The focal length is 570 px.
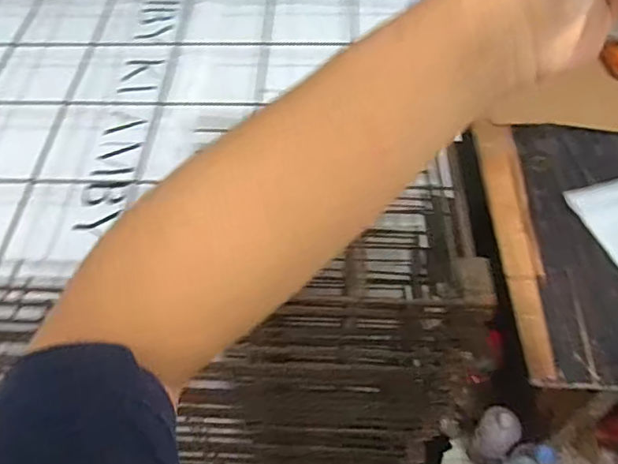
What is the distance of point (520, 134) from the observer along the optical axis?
981 mm

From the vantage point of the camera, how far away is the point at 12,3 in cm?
69.5

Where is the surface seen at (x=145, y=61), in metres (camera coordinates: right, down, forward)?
(-0.194, -0.203, 0.653)

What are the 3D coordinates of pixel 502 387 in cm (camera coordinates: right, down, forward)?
(44.3, 35.2, 134.7)

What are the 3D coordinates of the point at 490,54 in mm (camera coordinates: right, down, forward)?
(68, -66, 209)

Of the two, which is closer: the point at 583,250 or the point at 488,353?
the point at 583,250

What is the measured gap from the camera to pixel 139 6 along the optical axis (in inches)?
27.20

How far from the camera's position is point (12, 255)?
49.6 centimetres

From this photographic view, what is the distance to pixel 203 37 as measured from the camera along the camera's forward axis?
0.648 m

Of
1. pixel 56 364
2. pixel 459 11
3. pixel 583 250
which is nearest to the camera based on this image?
pixel 459 11

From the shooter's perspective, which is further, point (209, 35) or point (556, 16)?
point (209, 35)

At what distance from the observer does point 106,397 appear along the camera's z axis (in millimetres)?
244

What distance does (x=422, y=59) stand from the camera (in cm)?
20.5

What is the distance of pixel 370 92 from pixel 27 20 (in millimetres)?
649

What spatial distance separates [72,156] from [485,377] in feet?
3.603

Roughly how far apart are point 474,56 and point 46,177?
0.458 meters

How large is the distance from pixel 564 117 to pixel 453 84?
838 millimetres

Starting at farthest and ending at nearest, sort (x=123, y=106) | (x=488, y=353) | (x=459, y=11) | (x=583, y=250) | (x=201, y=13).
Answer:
1. (x=488, y=353)
2. (x=583, y=250)
3. (x=201, y=13)
4. (x=123, y=106)
5. (x=459, y=11)

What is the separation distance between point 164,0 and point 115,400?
1.942ft

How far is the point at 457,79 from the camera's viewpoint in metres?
0.214

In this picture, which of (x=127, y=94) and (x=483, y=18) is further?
(x=127, y=94)

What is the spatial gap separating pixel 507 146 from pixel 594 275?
25.0 cm

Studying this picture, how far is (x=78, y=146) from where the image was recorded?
57.9 centimetres
